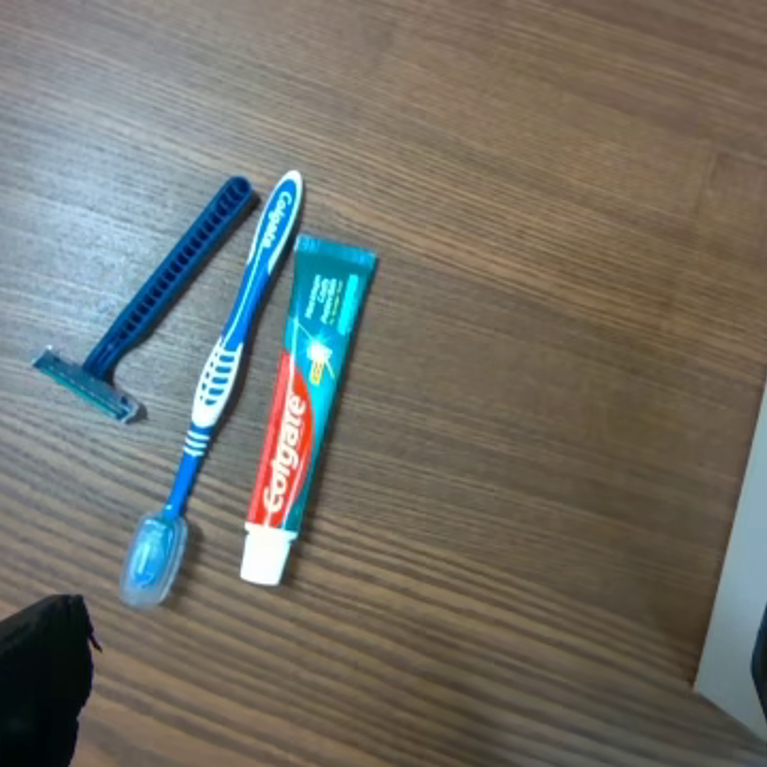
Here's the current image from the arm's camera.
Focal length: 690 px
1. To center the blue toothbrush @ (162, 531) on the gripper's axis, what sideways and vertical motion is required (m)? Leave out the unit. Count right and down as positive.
[-0.104, 0.099]
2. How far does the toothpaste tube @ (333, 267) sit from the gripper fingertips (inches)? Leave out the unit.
8.7
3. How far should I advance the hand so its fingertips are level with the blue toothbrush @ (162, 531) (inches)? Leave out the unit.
5.8
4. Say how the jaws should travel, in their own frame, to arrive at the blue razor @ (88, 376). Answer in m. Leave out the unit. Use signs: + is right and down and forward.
[-0.136, 0.047, 0.180]
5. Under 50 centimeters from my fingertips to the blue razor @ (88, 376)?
yes
